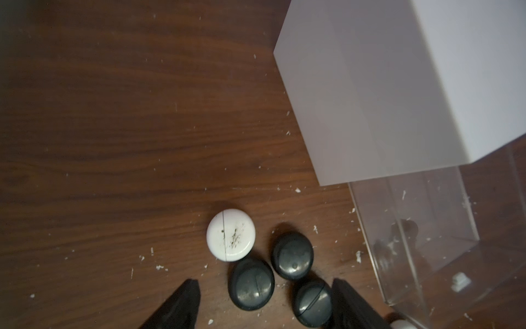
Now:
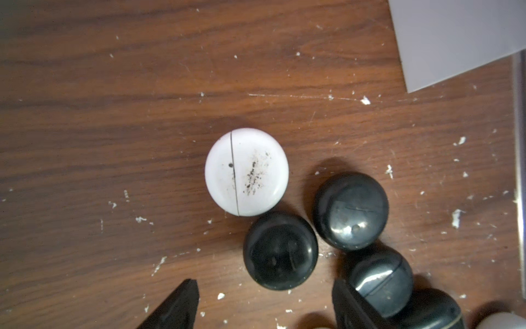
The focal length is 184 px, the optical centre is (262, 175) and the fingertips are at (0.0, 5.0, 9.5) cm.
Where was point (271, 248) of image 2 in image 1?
[246, 281]
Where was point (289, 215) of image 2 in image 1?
[256, 260]
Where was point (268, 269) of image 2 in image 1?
[244, 296]
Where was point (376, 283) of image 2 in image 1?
[311, 300]
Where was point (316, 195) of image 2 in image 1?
[272, 245]
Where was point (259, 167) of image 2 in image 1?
[238, 231]
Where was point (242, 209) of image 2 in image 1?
[228, 257]
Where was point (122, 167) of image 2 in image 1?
[152, 233]
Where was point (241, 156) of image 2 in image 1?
[228, 226]
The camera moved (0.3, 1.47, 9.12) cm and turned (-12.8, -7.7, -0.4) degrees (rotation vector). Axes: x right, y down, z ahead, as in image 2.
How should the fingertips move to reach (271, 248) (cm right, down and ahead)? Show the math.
Same point in image 1: (246, 281)
Lens distortion: small, but non-square pixels can throw off triangulation
Estimated depth ≈ 10.9 cm
Right of the camera ≈ 0.5 cm
Down from the camera ≈ 4.0 cm
From the fingertips = (right, down, depth) − fingertips = (0.5, 4.0, 10.9) − (0.0, 5.0, 9.5) = (0.5, -1.0, 1.4) cm
Would closing now pinch that exact spot? no
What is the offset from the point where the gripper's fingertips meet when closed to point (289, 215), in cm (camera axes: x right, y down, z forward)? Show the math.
Same point in image 1: (256, 260)
Lens distortion: small
Without the rotation = (256, 260) rotated by (12.8, 7.7, 0.4) degrees = (280, 214)
Disparity in x = 280 − 289 = -9 px, too small to triangulate
Estimated depth ≈ 11.6 cm
Right of the camera = (x − centre x) × depth / focal length = (289 − 262) × 11.6 / 184 = 1.7 cm
Down from the camera = (y − centre y) × depth / focal length = (215 − 175) × 11.6 / 184 = 2.5 cm
From the fingertips = (right, down, depth) − fingertips = (1.7, 2.5, 11.6) − (0.0, 5.0, 9.5) = (1.7, -2.5, 2.1) cm
Would closing now pinch that exact spot? no
